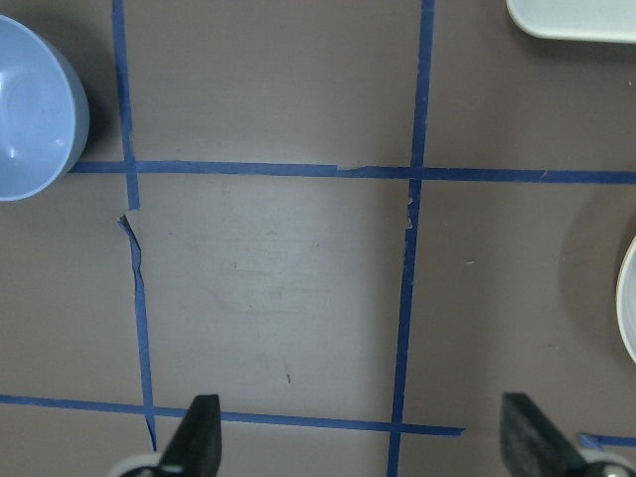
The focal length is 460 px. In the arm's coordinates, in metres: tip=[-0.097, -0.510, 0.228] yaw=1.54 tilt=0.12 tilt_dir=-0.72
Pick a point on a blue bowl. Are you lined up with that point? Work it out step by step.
Blue bowl: at (43, 96)
Spot straight below the gripper: (358, 250)
Gap right in the image ≈ -0.255 m
Gap up in the image ≈ 0.133 m
Image right, in the arm's axes = (cos(yaw), sin(yaw)) = (cos(1.54), sin(1.54)) = (0.031, 1.000)
Image up, in the arm's axes = (-sin(yaw), cos(yaw)) = (-1.000, 0.031)
Move = gap right × image right + gap up × image up = -0.255 × (0.031, 1.000) + 0.133 × (-1.000, 0.031) = (-0.141, -0.251) m
Target = tip + move = (-0.097, -0.510) + (-0.141, -0.251) = (-0.238, -0.761) m
Length of the move = √((-0.141)² + (-0.251)²) = 0.288 m
Lined up (within 0.02 m)? 0.288 ≥ 0.02, so no
